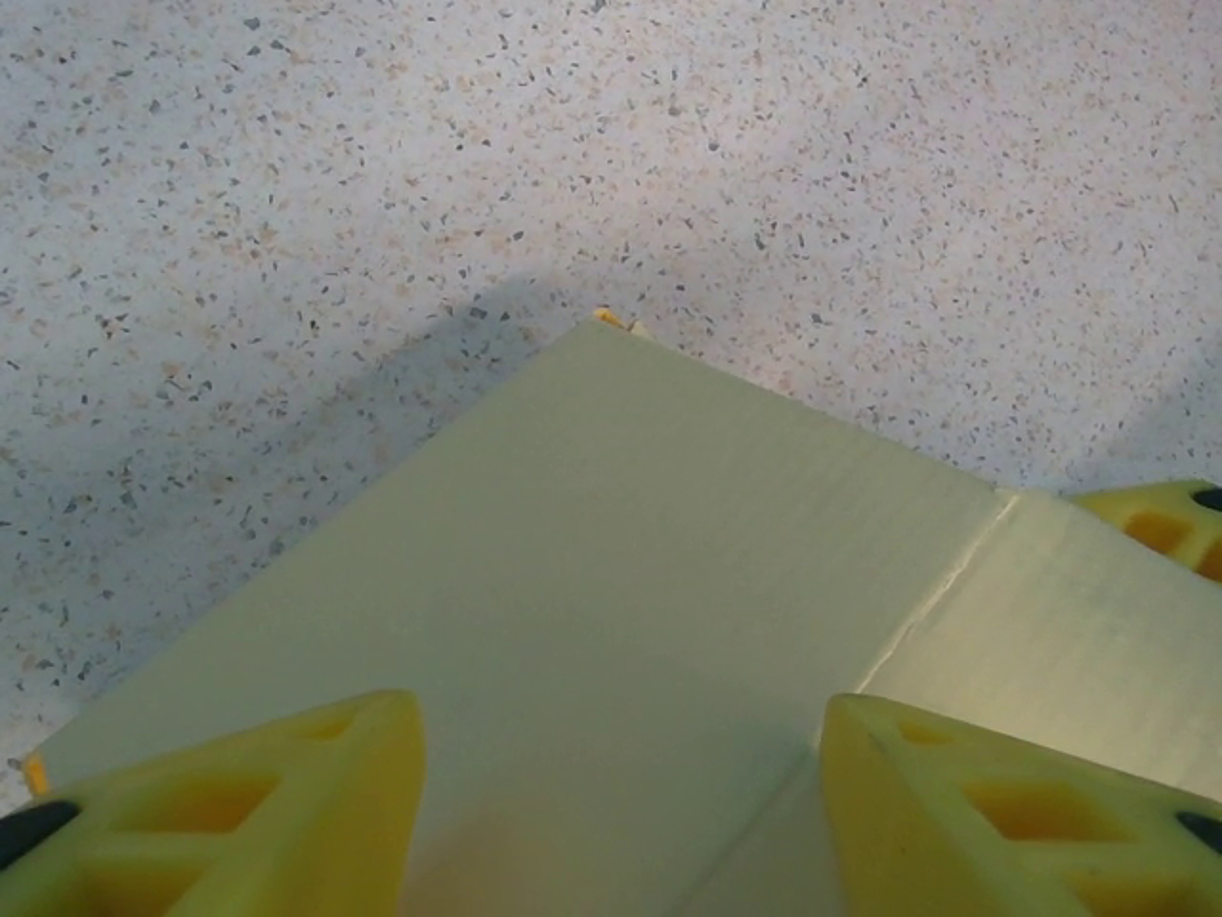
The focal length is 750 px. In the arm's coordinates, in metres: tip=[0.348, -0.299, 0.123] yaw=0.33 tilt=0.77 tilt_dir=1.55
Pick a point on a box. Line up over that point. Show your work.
Box: at (625, 577)
Where the gripper would land: (582, 716)
Error right in the image: about 0.011 m
Error up in the image: about 0.022 m
Image right, in the arm's axes = (cos(yaw), sin(yaw)) = (cos(0.33), sin(0.33)) = (0.946, 0.324)
Image up, in the arm's axes = (-sin(yaw), cos(yaw)) = (-0.324, 0.946)
Move = error right * image right + error up * image up = 0.011 * (0.946, 0.324) + 0.022 * (-0.324, 0.946) = (0.003, 0.024) m
New position = tip + move = (0.348, -0.299) + (0.003, 0.024) = (0.351, -0.275) m
Distance to move = sqrt(0.003^2 + 0.024^2) = 0.024 m
Lined up before moving (within 0.02 m)? 0.024 >= 0.02, so no
